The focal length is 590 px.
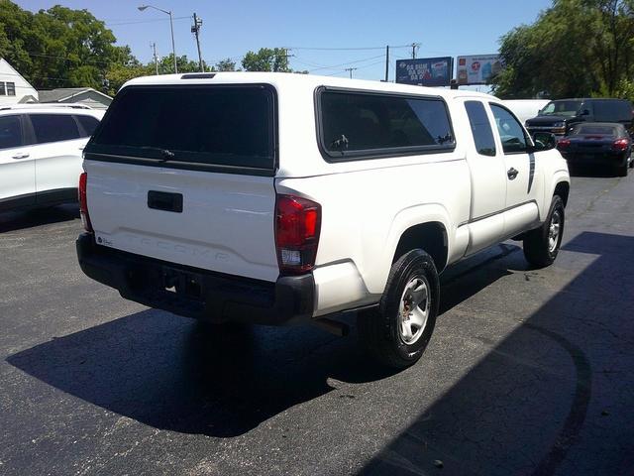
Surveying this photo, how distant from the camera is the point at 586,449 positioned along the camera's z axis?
3191 millimetres

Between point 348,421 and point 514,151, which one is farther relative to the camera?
point 514,151

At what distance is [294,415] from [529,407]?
1.44 m

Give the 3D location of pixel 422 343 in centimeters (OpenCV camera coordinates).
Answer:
(76, 76, 428)

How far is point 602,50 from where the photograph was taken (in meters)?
35.6

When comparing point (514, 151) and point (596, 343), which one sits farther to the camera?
point (514, 151)

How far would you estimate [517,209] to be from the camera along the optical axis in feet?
19.3

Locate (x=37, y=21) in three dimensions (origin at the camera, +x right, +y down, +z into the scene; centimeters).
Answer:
(-3285, -2540, 6969)

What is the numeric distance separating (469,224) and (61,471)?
3.44 m

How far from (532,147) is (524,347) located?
2.45 meters

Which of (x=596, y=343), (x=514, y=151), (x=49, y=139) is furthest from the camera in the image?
(x=49, y=139)

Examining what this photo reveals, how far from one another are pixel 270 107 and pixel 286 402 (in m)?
1.82

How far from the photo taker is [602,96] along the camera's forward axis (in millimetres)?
29844

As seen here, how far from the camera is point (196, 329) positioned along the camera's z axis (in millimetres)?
4988

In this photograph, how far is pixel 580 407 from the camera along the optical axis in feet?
11.9

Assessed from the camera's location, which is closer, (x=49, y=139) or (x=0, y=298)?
(x=0, y=298)

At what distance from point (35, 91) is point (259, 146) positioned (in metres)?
61.2

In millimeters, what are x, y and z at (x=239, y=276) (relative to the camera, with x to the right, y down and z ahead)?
(-451, 221, 3441)

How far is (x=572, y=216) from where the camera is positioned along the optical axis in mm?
10242

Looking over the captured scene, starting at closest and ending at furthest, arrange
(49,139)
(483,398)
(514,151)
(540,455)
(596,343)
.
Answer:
(540,455)
(483,398)
(596,343)
(514,151)
(49,139)

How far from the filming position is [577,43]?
118 feet

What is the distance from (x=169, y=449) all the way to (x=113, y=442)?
335 mm

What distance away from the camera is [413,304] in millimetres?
4211
